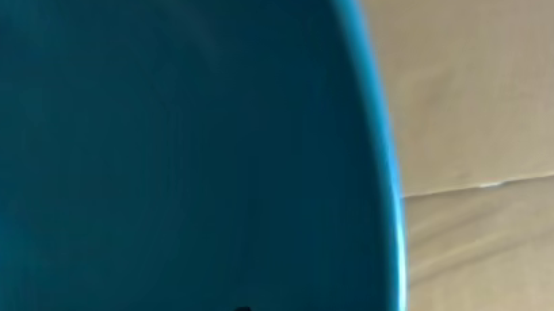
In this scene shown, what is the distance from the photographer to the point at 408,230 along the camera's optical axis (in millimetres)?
370

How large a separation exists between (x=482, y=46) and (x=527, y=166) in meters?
0.096

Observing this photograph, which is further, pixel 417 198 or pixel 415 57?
pixel 417 198

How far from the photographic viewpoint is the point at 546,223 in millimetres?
325

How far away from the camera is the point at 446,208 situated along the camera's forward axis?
1.158 ft

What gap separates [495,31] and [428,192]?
13.1cm

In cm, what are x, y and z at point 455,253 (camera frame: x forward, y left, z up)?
(35.9, -15.1, -8.3)

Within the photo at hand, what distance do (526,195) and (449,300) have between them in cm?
11.5

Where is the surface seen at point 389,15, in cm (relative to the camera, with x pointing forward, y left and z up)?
(33.2, -8.5, 10.5)

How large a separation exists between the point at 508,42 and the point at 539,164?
3.65 inches

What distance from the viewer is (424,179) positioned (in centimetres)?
35.4

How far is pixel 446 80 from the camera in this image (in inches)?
12.92

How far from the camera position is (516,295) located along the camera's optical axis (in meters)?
0.349

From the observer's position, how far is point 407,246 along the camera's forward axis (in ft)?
1.230

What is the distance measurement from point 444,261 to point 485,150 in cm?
10.2

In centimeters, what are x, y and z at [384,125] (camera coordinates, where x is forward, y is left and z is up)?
(35.5, -8.7, 2.4)

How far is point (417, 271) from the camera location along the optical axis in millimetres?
377

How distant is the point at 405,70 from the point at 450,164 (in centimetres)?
8.2

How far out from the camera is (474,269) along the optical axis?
0.357 metres
